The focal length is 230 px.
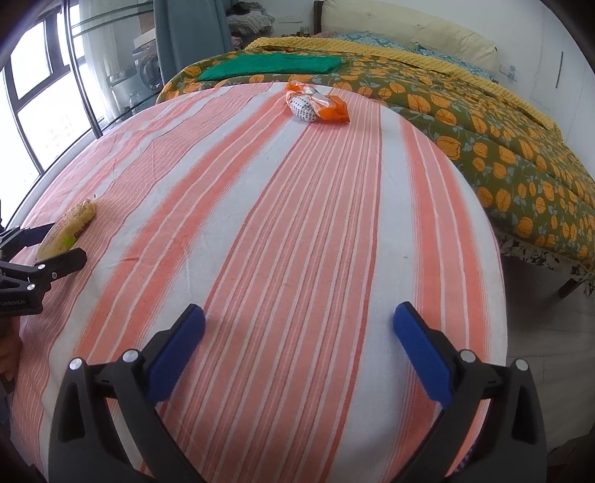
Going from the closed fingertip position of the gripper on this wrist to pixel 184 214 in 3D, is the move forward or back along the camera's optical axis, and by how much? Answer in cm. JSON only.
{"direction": "forward", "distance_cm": 2.6}

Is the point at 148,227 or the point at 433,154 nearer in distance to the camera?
the point at 148,227

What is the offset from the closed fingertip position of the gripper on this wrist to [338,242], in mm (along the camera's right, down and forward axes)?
(24, -38, 8)

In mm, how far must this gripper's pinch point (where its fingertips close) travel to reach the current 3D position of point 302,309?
17

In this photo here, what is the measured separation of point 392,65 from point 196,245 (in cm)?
81.4

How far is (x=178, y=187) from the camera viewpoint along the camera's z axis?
176mm

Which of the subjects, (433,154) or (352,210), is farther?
(433,154)

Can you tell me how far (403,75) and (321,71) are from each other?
284mm

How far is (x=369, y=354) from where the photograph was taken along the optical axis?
97 millimetres

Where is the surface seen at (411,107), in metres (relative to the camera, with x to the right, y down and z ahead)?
(0.213, -0.258, 0.331)

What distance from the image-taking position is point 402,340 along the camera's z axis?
0.309ft

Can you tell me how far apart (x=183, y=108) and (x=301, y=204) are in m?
0.334

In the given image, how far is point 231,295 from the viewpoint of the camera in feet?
0.386

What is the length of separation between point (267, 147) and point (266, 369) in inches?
7.48

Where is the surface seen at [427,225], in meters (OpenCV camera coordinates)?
(0.092, -0.015, 0.144)

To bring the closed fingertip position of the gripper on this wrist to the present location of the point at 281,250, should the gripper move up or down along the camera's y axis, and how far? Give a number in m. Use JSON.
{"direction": "up", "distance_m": 0.034}

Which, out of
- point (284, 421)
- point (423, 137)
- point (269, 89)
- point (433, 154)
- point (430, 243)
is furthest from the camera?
point (269, 89)

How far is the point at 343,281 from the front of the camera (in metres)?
0.122

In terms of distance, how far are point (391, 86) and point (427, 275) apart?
1.358ft

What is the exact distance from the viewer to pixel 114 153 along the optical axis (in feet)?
0.808

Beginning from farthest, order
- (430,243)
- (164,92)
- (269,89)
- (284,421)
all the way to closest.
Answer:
(164,92) > (269,89) > (430,243) > (284,421)

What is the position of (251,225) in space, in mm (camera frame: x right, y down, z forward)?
(-30, -13, 147)

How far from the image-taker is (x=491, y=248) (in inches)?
5.15

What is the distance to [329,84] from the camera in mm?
361

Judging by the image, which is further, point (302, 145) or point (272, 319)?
point (302, 145)

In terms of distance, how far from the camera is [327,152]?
0.654 ft

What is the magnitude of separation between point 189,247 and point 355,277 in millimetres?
104
